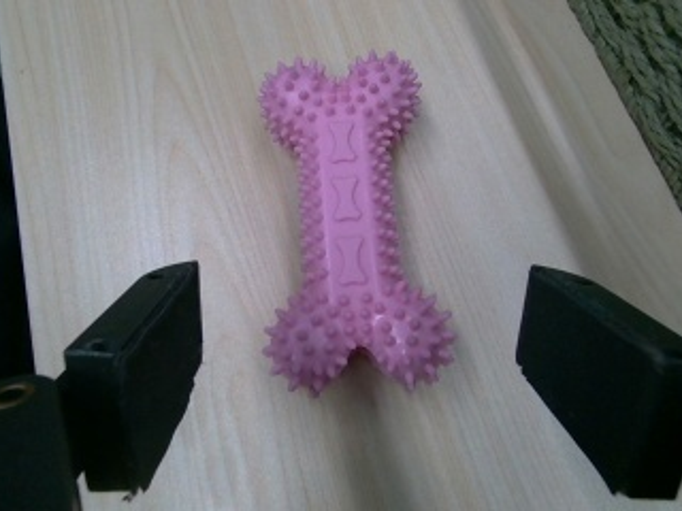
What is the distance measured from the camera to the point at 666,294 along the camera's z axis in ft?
0.548

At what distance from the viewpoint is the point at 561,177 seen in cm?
18.0

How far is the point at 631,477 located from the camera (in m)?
0.072

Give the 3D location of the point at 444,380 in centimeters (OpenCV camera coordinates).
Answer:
(3.5, 4.2, 16.0)

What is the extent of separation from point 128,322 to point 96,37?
18.6cm

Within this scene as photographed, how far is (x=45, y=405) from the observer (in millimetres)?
59

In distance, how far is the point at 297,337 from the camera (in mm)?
136

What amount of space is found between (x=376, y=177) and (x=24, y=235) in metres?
0.140

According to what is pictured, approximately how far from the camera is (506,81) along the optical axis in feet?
0.629

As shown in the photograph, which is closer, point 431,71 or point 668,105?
point 668,105

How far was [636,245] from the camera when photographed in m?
0.172

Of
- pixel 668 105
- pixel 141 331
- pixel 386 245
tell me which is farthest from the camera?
pixel 668 105

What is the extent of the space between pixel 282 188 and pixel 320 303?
0.060 m

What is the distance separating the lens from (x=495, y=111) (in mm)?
188

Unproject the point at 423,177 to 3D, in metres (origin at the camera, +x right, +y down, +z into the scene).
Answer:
(0.031, -0.030, 0.181)

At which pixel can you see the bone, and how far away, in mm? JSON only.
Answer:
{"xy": [350, 224], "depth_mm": 148}

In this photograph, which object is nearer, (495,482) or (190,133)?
(495,482)

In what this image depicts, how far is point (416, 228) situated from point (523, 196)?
0.138ft
